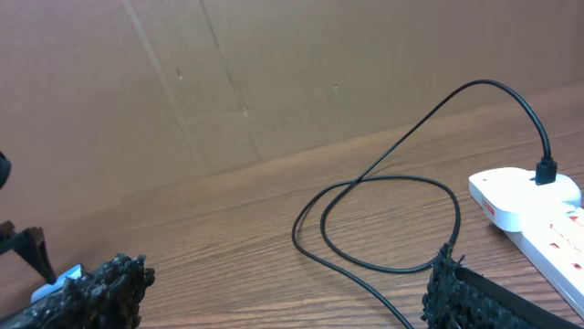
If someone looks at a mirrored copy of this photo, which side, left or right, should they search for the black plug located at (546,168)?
Left.
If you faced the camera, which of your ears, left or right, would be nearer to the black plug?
Left.
